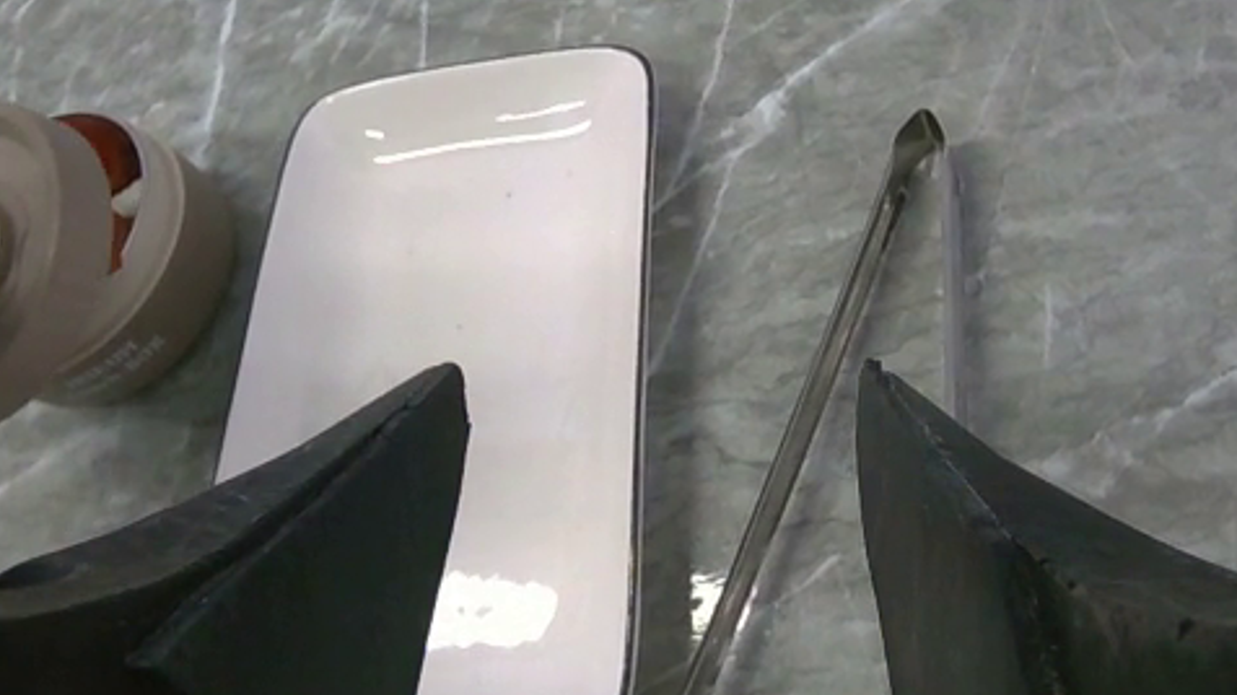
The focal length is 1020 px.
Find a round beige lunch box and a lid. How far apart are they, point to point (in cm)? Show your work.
Round beige lunch box: pixel (81, 245), depth ≈ 35.0 cm
Lid: pixel (1, 193), depth ≈ 34.7 cm
Difference in the image plane ≈ 3.2 cm
Depth difference = 35.0 − 34.7 = 0.3 cm
Total distance = √(difference in the image plane² + depth difference²) = √(3.2² + 0.3²) = 3.2 cm
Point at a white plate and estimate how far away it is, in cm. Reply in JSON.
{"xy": [460, 208], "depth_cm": 39.7}
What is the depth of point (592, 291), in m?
0.360
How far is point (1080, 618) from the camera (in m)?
0.062
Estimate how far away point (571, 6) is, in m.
0.443
